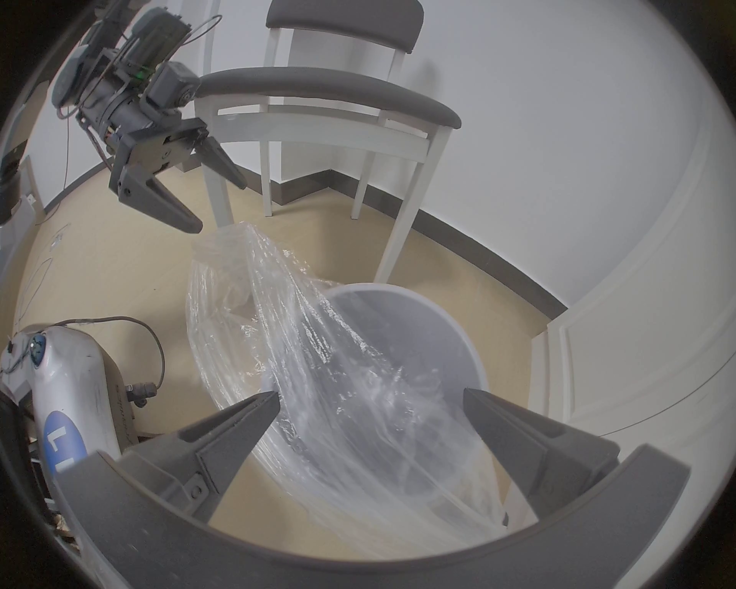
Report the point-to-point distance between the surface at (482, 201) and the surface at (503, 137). 9.0 inches
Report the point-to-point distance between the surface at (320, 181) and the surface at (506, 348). 39.2 inches
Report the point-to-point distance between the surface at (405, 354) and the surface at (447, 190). 25.4 inches
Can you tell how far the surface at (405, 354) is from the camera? 11.0 inches
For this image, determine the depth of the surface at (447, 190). 25.6 inches
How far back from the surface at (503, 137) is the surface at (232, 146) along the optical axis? 8.9 inches
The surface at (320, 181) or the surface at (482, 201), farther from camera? the surface at (320, 181)
